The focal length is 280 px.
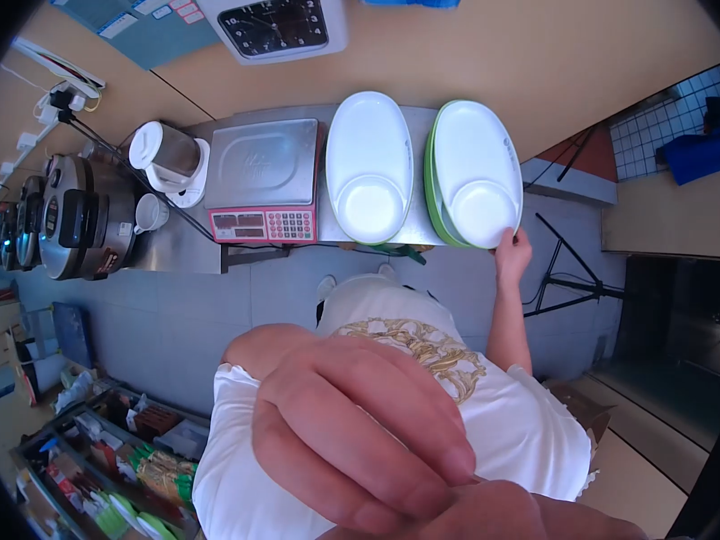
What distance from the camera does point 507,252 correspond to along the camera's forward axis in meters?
0.496

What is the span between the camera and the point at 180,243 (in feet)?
3.110

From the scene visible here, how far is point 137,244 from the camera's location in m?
0.749

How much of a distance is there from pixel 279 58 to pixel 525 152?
0.947 m

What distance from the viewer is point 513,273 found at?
47.3cm

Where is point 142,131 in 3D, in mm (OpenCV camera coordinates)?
(-564, -355, 476)

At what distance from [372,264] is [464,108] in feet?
3.375

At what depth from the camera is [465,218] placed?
55.9 centimetres

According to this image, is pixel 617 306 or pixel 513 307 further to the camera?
pixel 617 306

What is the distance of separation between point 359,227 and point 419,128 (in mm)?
372

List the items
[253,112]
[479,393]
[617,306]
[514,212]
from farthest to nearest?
[617,306] > [253,112] > [514,212] > [479,393]

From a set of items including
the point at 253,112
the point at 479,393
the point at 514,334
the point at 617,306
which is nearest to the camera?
the point at 479,393

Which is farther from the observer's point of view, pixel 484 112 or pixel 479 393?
pixel 484 112

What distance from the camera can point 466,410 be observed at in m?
0.213

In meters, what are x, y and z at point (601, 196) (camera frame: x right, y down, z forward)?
(1.664, -0.517, 1.320)

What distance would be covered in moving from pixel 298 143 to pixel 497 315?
0.585 m

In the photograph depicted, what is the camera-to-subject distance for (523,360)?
427mm

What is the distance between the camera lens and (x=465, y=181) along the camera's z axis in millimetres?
561

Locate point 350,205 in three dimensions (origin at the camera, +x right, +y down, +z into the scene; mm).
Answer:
(-22, -142, 605)

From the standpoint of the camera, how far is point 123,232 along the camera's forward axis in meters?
0.657

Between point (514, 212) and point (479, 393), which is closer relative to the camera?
point (479, 393)

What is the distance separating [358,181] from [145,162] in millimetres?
546

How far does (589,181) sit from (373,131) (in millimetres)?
1616
